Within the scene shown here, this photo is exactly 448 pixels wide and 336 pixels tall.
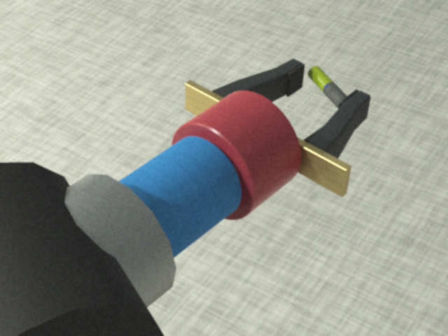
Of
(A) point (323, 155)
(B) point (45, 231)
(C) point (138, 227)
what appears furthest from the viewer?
(A) point (323, 155)

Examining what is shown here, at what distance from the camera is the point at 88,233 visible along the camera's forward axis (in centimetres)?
42.0

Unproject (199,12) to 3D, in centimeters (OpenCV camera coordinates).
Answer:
(-3.6, -23.1, 123.4)

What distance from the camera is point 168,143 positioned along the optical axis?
101.8cm

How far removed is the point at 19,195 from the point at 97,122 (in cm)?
64.0

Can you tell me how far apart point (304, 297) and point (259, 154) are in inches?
14.61

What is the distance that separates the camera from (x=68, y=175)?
98.3cm

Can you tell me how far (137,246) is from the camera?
431mm

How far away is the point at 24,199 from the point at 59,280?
6.2 cm

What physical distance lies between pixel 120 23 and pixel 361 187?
47.5cm

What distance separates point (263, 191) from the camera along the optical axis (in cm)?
50.4

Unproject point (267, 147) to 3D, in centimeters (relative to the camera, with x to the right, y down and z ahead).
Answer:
(2.6, -1.2, 50.1)

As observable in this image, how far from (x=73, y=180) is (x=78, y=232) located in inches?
22.56

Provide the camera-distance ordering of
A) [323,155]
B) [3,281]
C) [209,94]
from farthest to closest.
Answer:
[209,94] → [323,155] → [3,281]

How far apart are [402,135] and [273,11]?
12.77 inches

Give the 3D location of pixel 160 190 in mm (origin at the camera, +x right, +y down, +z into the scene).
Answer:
(-35, 12, 463)

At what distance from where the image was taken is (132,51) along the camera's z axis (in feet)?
3.830

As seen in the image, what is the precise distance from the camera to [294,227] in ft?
2.971

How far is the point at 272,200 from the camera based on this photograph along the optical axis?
93.8 centimetres

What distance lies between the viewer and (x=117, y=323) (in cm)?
38.5

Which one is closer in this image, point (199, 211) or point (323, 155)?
point (199, 211)

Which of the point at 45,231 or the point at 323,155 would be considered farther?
the point at 323,155

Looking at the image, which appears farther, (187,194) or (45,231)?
(187,194)
